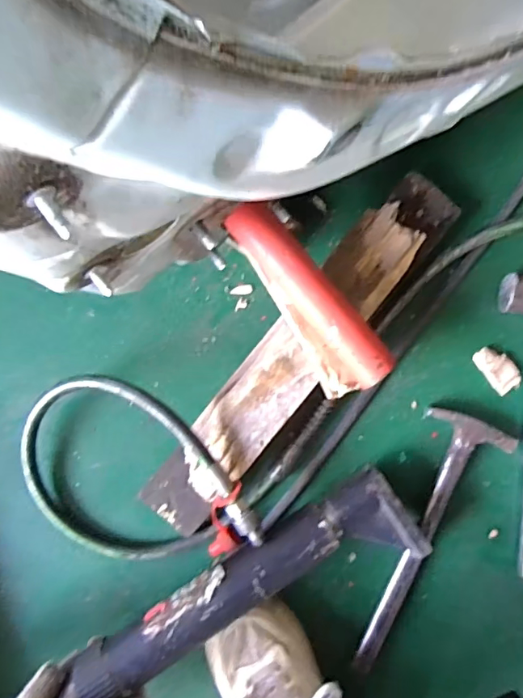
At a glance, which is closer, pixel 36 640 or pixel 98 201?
pixel 98 201

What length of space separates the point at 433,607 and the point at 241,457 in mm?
280

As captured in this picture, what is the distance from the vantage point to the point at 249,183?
22.1 centimetres

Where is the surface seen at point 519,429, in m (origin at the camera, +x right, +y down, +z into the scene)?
(0.293, 0.092, 0.550)

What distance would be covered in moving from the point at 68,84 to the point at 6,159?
5.0cm

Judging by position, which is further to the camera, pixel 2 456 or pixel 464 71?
pixel 2 456

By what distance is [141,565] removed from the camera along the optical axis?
0.573 m

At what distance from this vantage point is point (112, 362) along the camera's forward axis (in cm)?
58.9

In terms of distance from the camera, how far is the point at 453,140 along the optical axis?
571mm

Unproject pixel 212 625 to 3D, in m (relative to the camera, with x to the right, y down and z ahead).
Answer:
(-0.045, 0.264, 0.478)

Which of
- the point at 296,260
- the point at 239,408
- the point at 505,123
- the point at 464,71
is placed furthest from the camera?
the point at 505,123

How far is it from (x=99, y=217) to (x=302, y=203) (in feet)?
1.189

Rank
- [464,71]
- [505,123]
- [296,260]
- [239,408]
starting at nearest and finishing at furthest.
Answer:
[464,71] → [296,260] → [239,408] → [505,123]

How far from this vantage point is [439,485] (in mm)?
532

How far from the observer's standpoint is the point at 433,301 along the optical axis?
55.2 cm

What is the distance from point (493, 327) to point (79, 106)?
20.01 inches

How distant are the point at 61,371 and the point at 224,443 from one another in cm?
22.5

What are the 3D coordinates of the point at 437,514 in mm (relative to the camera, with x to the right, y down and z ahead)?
(192, 180, 531)

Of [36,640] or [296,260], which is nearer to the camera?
[296,260]

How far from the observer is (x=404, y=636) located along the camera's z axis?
0.544 meters

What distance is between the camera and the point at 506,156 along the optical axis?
557 millimetres

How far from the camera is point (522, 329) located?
1.771ft

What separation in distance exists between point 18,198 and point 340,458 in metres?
0.443
